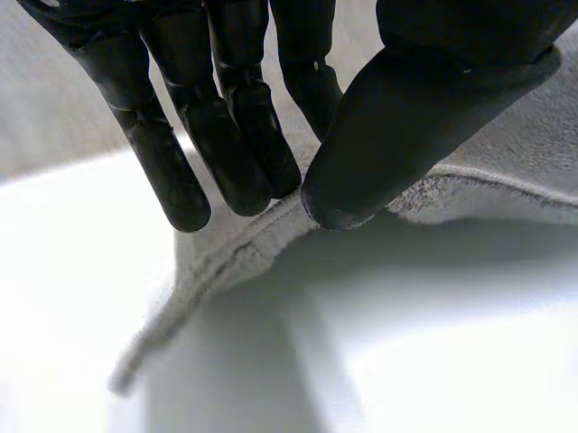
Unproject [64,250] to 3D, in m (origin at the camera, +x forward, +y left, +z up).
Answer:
(0.322, 0.206, -0.028)

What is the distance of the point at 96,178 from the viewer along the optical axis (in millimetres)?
482

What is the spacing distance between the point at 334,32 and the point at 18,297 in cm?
55.4

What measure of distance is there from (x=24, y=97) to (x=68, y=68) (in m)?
0.074

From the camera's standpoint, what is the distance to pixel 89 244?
1.060 feet

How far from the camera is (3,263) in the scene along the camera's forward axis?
0.325m

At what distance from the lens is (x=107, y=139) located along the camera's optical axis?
551mm

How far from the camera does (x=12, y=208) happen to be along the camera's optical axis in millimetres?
445

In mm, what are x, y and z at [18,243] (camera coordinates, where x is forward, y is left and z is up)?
(355, 274, -24)

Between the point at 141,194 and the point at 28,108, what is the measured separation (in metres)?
0.261

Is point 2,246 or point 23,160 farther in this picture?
point 23,160

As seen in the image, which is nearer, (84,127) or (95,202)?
(95,202)

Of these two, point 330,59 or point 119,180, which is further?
point 330,59

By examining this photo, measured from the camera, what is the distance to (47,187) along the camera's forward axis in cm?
49.3

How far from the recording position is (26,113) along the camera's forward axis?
1.651 feet

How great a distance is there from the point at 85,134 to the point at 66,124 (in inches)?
1.10

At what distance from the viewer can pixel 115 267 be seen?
283mm
